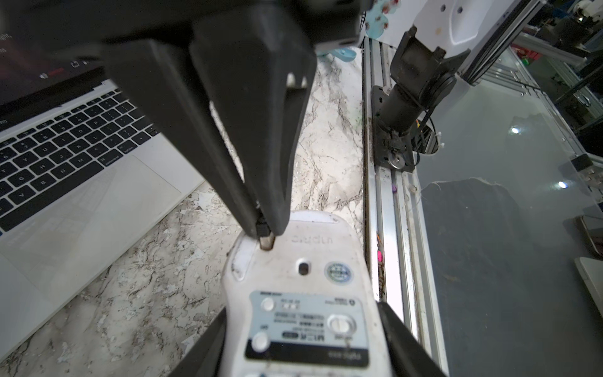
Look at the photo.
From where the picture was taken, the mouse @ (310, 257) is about 10 centimetres away.
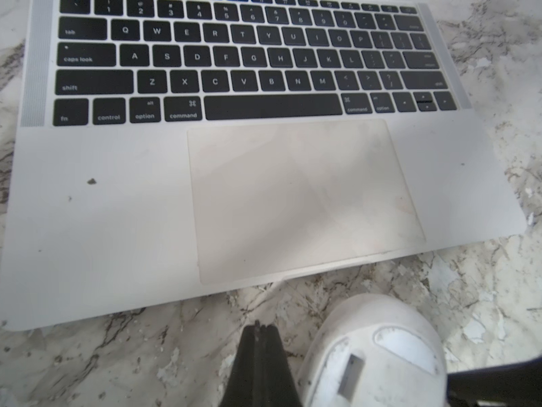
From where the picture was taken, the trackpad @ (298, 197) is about 14 centimetres away.
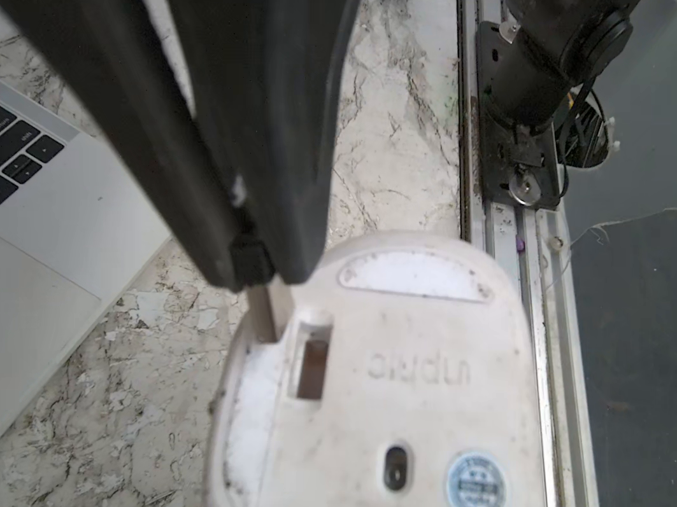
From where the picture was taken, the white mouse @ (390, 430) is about 7 centimetres away.
